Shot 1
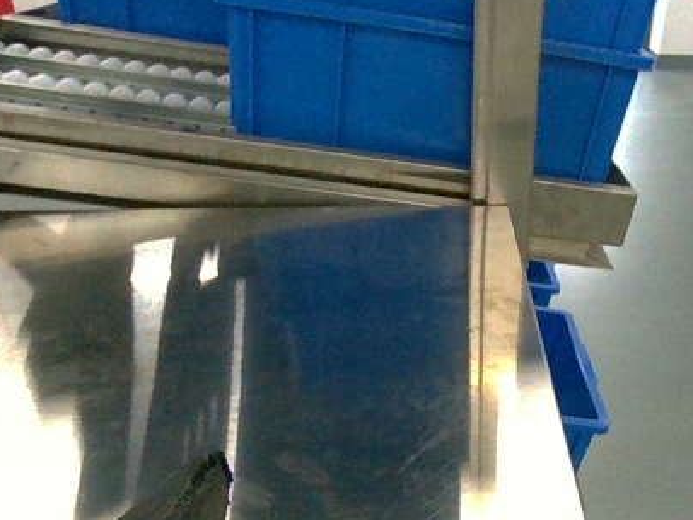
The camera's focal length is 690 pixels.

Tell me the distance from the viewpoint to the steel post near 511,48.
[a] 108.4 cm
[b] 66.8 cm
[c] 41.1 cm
b
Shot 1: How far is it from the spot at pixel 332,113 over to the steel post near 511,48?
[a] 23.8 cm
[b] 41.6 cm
a
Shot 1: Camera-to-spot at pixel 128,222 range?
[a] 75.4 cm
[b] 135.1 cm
a
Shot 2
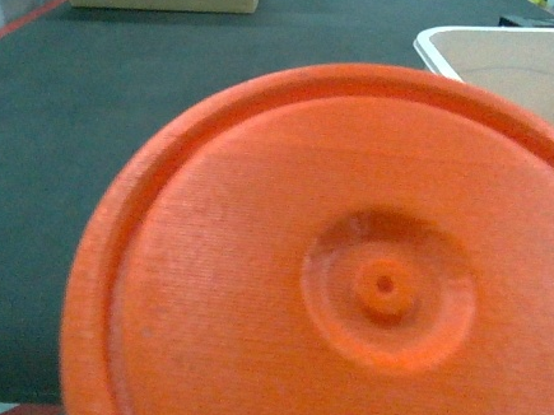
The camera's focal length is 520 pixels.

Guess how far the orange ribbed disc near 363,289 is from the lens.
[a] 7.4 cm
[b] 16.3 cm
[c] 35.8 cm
a
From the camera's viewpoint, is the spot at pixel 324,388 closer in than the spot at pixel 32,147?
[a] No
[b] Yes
b
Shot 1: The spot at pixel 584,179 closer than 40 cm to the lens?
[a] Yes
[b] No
b
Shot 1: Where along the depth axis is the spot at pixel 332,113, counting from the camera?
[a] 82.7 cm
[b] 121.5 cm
a
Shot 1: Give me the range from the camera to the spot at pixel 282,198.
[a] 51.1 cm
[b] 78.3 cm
b
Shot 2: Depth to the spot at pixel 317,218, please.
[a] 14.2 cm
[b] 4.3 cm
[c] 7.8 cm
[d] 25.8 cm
c
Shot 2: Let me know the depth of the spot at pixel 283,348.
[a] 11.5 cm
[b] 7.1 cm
b
